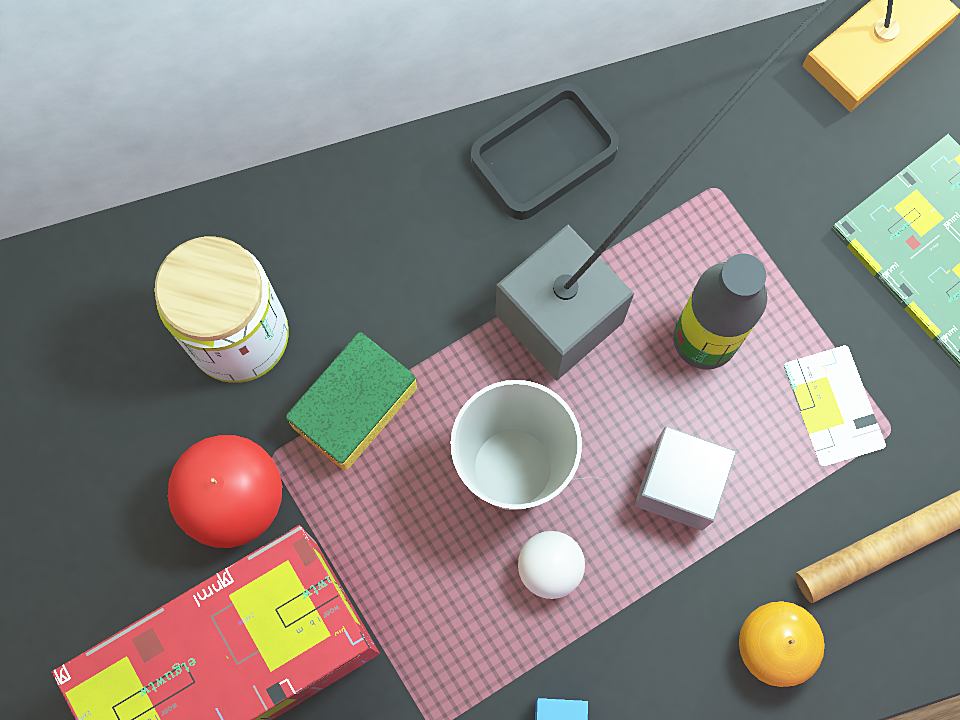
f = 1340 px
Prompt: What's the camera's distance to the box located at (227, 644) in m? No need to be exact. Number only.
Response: 0.90

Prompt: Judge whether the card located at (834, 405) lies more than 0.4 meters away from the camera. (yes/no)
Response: yes

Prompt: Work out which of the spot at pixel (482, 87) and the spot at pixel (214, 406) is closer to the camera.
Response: spot at pixel (214, 406)

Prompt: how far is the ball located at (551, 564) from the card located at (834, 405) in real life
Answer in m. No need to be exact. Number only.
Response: 0.26

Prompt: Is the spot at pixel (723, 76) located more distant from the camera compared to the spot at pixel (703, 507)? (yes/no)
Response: yes

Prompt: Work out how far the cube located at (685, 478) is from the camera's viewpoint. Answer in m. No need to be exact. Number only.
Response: 0.98

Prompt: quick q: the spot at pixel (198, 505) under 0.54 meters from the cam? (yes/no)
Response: no

